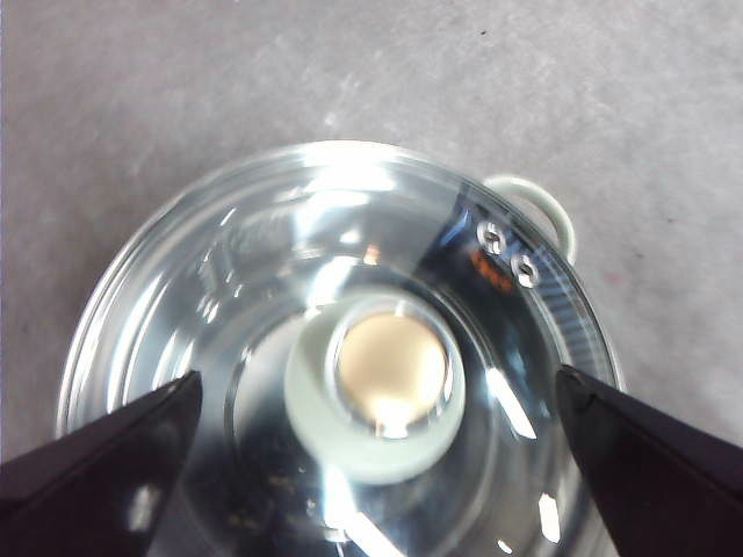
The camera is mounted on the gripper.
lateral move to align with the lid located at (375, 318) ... 3 millimeters to the left
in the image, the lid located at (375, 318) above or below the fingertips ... above
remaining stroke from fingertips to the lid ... 68 millimeters
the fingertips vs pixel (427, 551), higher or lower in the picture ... higher
